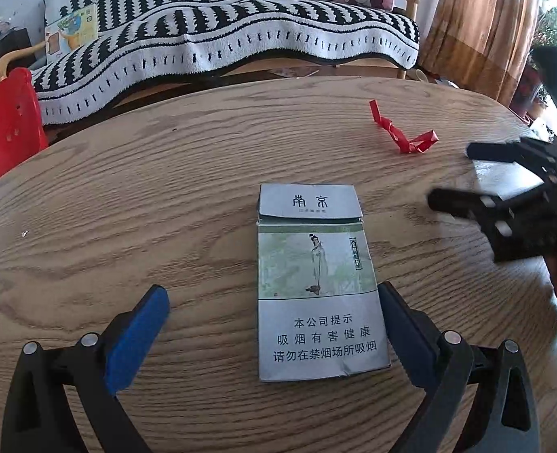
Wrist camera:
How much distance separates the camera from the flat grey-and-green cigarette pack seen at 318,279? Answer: Approximately 111 millimetres.
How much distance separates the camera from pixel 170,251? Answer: Approximately 131 millimetres.
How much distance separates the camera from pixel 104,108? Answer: Approximately 561 millimetres.
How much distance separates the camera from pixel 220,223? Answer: Approximately 143 millimetres.
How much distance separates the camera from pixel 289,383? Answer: Approximately 96 millimetres.
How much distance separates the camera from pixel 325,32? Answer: Approximately 602 millimetres.
